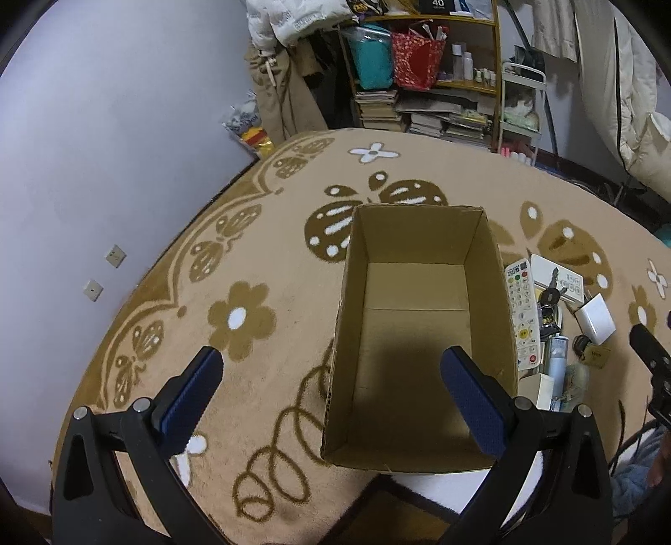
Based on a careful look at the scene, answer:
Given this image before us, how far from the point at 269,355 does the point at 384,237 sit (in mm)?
203

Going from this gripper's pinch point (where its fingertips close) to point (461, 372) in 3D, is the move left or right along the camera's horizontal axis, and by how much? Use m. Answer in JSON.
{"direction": "right", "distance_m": 0.051}

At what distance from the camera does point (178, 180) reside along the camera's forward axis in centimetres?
104.4

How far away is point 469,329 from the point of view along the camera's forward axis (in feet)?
0.90

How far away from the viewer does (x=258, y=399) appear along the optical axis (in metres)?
0.28

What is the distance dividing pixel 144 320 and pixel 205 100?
3.724 ft

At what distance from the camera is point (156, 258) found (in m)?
1.09

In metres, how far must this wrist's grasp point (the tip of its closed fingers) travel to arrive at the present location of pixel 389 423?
0.18

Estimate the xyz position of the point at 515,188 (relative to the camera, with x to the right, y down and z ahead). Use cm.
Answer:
(34.4, -16.2, 37.7)

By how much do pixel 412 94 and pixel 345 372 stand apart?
4.105ft

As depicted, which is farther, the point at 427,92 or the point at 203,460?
the point at 427,92

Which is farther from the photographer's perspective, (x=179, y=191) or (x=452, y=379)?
(x=179, y=191)

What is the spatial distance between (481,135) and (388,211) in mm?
1074

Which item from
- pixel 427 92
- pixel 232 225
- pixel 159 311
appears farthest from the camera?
pixel 427 92

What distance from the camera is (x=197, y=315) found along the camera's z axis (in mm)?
370

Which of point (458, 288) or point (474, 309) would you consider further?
point (458, 288)

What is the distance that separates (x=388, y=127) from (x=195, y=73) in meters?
1.01

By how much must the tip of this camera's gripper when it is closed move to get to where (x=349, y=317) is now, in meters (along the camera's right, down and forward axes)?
(0.017, 0.006, 0.110)

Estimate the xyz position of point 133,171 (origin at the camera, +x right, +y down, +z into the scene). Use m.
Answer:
(-0.891, -0.463, 0.840)

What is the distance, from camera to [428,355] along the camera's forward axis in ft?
0.89

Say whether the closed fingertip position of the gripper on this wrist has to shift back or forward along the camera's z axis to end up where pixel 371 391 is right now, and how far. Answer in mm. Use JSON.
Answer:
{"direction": "forward", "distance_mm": 133}

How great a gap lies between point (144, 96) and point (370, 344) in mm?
1311

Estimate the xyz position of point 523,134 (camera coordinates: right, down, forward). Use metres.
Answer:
(0.790, -0.577, 0.732)

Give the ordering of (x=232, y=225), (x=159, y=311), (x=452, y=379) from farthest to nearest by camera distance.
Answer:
(x=232, y=225), (x=159, y=311), (x=452, y=379)

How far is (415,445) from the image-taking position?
21.9 centimetres

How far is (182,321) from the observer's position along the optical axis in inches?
14.59

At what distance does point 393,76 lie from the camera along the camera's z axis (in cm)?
83.8
